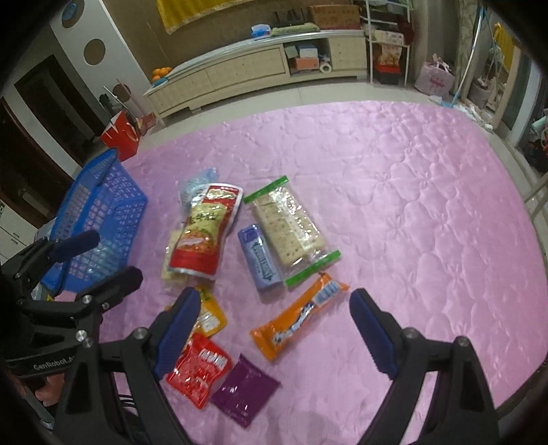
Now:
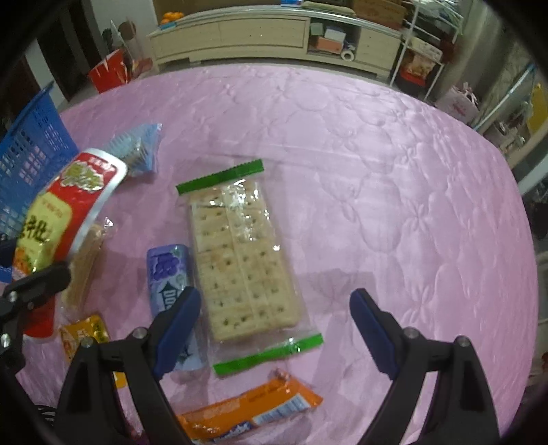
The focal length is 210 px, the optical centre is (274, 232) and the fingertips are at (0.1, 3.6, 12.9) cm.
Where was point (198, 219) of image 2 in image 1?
[261, 211]
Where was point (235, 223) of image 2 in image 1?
[282, 208]
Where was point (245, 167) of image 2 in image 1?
[278, 181]
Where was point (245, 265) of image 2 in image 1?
[291, 225]
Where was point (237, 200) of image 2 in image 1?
[279, 198]
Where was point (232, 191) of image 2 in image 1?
[275, 194]
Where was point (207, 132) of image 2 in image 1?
[247, 167]
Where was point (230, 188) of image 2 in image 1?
[274, 193]
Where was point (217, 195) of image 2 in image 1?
[268, 198]
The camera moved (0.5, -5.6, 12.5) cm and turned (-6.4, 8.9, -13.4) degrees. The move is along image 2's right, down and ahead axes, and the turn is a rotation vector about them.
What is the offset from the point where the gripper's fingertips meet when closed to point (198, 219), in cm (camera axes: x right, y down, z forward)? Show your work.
In image 1: (261, 211)
Lens distortion: small
Without the rotation = (261, 211) rotated by (6.4, -8.9, 13.4) degrees = (236, 180)
Shift in y = 180 - 219 = -39 px
Pixels from centre = 180 - 232 = -52 px
Depth = (focal length * move down - pixels from centre * move ahead) / shift = (210 * (-5.6) - (-52) * 12.5) / (-39) = (-1176 - (-650)) / (-39) = -526 / (-39) = 13.5 cm
Right of the camera ≈ -5.2 cm
Down from the camera ≈ -0.9 cm
Offset = (right, down, depth) - fingertips = (-5.2, -0.9, 13.5) - (0.1, 3.6, 12.9) = (-5.3, -4.5, 0.6) cm
Would the fingertips close on that exact spot? no
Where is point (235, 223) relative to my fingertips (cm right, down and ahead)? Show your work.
In image 1: (282, 208)
Lens distortion: small
Without the rotation = (282, 208) rotated by (6.4, -8.9, 13.4) degrees = (258, 183)
Shift in y = 183 - 223 = -40 px
Pixels from centre = 183 - 232 = -49 px
Depth = (focal length * move down - pixels from centre * move ahead) / shift = (210 * (-5.6) - (-49) * 12.5) / (-40) = (-1176 - (-612.5)) / (-40) = -563.5 / (-40) = 14.1 cm
Right of the camera = (x - centre x) * depth / focal length = (235 - 274) * 14.1 / 210 = -2.6 cm
Down from the camera = (y - centre y) * depth / focal length = (223 - 232) * 14.1 / 210 = -0.6 cm
Offset = (right, down, depth) - fingertips = (-2.6, -0.6, 14.1) - (0.1, 3.6, 12.9) = (-2.7, -4.2, 1.2) cm
Would the fingertips close on that exact spot? no
